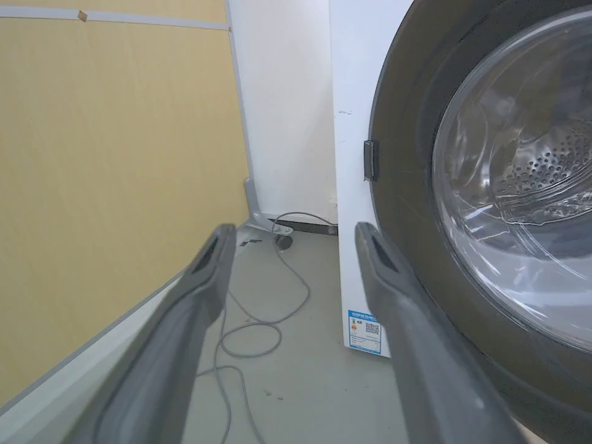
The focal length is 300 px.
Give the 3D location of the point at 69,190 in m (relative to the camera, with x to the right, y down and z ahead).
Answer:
(-0.474, -0.066, 0.629)

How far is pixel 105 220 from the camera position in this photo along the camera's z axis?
0.713m

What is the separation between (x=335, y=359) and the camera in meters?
0.705

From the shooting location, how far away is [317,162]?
1108 mm

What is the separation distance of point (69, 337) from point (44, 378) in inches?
3.71

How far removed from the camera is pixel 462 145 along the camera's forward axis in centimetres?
43.7

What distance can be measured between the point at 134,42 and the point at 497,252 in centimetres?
86.7

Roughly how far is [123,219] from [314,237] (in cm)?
69.5

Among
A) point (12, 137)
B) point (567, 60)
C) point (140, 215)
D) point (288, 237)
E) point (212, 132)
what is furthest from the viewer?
point (288, 237)

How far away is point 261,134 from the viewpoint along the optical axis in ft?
3.728

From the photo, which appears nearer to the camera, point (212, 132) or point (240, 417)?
point (240, 417)

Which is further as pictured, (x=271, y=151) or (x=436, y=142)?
(x=271, y=151)

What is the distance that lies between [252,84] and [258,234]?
596 millimetres

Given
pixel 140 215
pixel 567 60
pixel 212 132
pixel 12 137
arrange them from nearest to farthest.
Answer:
1. pixel 567 60
2. pixel 12 137
3. pixel 140 215
4. pixel 212 132

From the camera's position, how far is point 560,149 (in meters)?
0.404

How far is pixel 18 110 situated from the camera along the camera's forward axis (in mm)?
521

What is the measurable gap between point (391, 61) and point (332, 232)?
882 millimetres

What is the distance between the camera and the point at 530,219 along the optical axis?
45.1 cm

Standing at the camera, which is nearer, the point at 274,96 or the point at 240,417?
the point at 240,417

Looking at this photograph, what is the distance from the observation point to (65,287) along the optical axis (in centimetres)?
65.8

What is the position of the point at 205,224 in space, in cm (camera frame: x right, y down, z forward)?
(-30.5, 1.0, 103.2)

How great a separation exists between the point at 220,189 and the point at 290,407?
71.8 centimetres

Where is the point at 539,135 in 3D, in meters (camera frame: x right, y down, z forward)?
(0.344, -0.121, 0.406)
